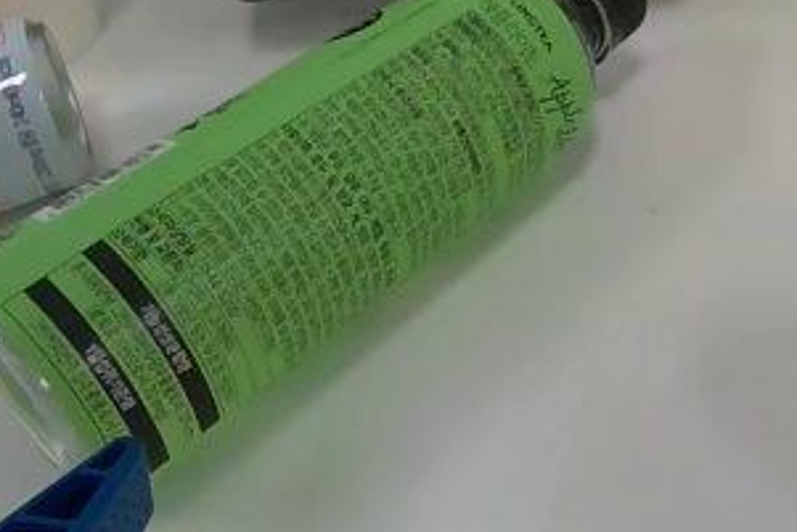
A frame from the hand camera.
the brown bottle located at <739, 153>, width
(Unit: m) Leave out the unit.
Not in the image
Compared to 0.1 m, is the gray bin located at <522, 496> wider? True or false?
Gray bin not visible
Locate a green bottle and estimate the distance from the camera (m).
<300, 210>, 0.230 m
